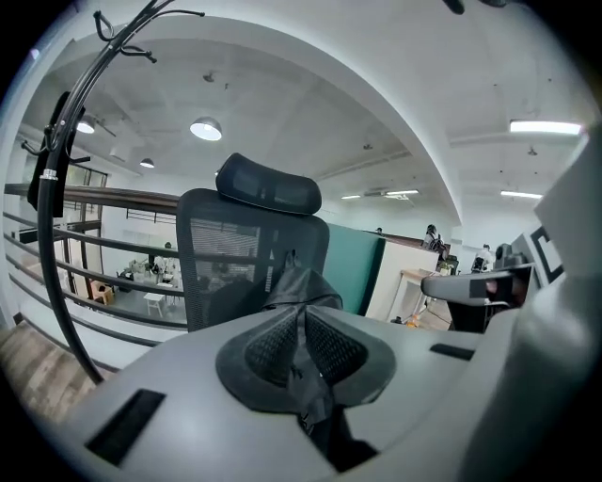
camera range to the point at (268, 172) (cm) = 46
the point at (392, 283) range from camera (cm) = 102
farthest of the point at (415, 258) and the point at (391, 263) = point at (415, 258)
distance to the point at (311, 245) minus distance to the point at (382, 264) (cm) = -37
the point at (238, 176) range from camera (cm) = 37
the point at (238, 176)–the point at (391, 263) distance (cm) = 110
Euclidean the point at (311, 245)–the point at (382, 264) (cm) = 66
